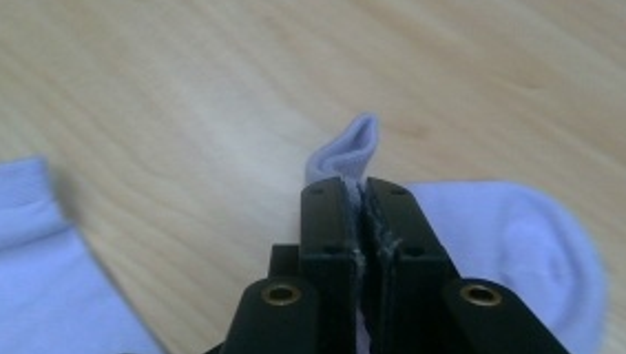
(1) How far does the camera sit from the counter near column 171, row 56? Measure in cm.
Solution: 22.7 cm
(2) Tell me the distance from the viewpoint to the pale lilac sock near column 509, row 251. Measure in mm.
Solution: 192 mm
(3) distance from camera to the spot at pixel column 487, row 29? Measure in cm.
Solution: 25.5 cm
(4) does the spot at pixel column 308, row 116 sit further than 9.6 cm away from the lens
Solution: yep
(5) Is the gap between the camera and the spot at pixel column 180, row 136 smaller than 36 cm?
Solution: yep
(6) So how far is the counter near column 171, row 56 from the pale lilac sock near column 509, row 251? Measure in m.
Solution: 0.172 m
